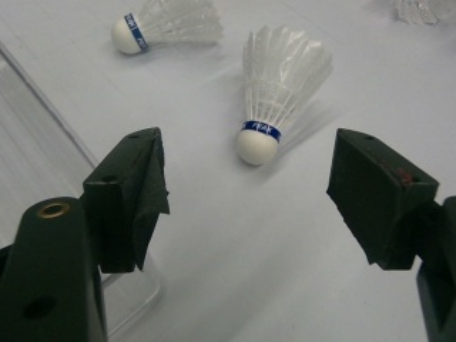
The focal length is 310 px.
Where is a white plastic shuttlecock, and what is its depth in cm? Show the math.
Position in the image: (170, 20)
Edges: (112, 31), (218, 15)
Span in pixels = √((218 - 112)² + (31 - 15)²) = 107 px
Physical span ≈ 8.0 cm
Depth = focal length · physical span / span in pixels = 310 · 8.0 / 107 = 23.2 cm
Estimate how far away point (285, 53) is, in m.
0.183
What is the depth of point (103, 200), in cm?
7.4
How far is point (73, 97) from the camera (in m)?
0.216
